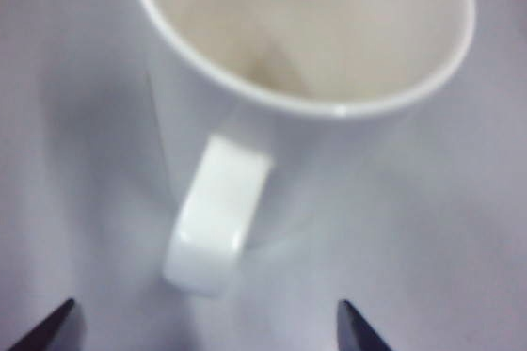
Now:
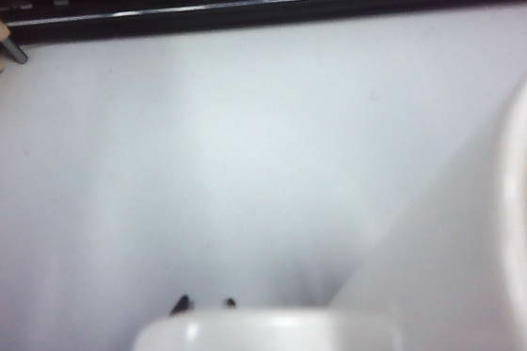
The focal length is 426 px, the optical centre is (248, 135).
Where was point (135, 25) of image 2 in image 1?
out of view
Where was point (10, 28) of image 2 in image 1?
out of view
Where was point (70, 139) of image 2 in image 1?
[38, 26]
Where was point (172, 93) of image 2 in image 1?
out of view
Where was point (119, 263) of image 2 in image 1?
[90, 110]
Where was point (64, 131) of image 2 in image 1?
[32, 19]
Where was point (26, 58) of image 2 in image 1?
out of view
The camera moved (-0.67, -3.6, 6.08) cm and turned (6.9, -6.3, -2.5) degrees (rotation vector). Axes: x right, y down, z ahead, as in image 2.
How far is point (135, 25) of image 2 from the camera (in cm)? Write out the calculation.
In image 1: out of view, so can't triangulate
Depth: about 21.8 cm
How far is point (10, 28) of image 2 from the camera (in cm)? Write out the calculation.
In image 1: out of view, so can't triangulate
Depth: about 20.2 cm
